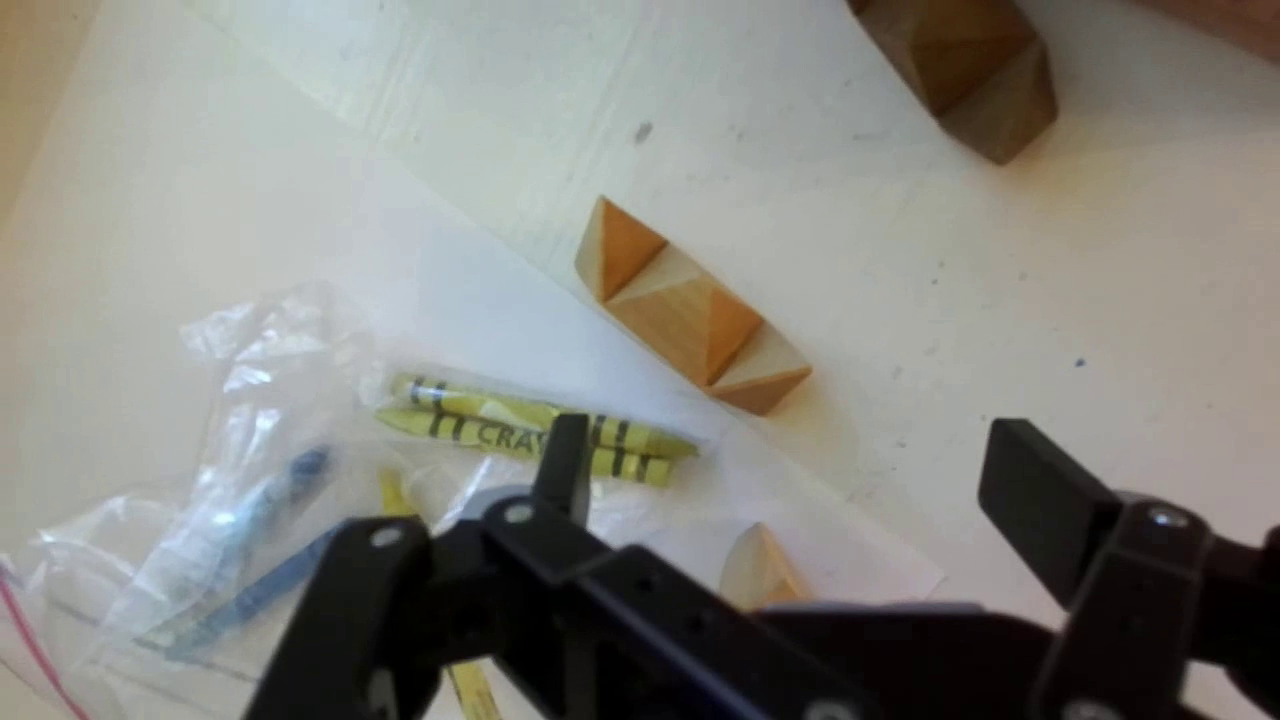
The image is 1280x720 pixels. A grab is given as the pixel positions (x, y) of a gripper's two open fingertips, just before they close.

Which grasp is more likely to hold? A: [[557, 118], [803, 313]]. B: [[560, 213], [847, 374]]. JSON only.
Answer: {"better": "B", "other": "slips"}

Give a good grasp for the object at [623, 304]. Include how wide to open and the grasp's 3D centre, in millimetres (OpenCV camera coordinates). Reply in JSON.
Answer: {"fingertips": [[636, 376], [743, 239]], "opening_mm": 44, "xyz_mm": [11, -13, 186]}

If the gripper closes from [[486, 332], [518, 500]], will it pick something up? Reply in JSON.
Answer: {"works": true}

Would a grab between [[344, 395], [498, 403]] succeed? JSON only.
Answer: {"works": false, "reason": "finger_hits_object"}

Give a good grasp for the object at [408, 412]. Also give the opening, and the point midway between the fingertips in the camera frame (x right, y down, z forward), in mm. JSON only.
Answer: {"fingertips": [[449, 471], [474, 344]], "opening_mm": 38, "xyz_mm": [-51, 13, 204]}

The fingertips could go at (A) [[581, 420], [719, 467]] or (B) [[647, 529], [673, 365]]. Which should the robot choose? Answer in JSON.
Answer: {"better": "A", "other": "blocked"}

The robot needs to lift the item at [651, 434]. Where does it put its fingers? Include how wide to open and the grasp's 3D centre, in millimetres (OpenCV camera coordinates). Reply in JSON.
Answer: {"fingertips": [[627, 497], [665, 398]], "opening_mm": 29, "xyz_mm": [0, 23, 195]}

